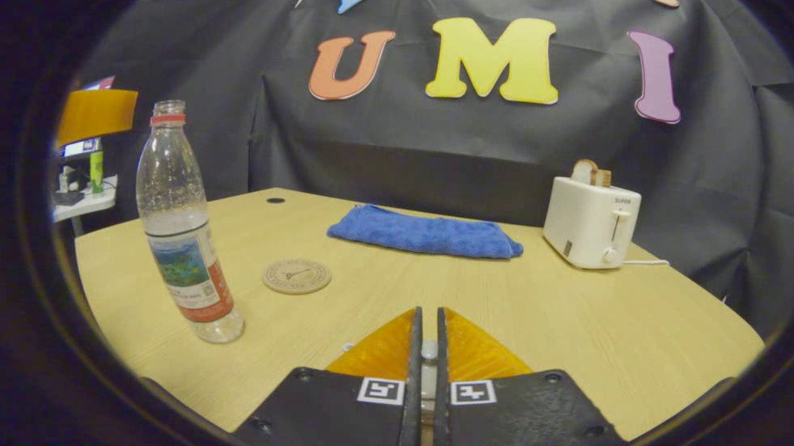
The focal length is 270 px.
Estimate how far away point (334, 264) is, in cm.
35.3
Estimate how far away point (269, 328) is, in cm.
19.3
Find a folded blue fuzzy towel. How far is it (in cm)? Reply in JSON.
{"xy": [424, 233], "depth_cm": 47.2}
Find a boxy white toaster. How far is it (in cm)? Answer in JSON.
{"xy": [592, 222], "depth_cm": 40.7}
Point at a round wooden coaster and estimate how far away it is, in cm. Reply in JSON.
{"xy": [296, 276], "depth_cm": 29.3}
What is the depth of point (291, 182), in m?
1.014
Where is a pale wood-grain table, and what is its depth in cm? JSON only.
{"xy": [563, 320], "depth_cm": 26.4}
